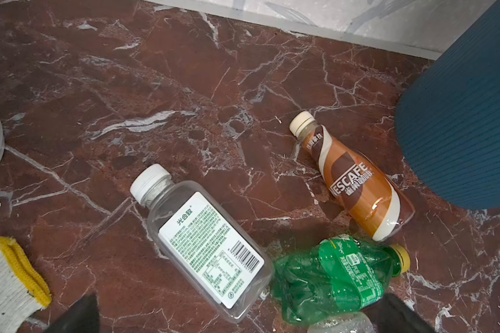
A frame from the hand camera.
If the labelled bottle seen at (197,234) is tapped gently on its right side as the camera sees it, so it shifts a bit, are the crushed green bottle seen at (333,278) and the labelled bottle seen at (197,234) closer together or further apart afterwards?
further apart

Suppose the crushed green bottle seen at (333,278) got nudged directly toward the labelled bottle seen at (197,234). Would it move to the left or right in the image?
left

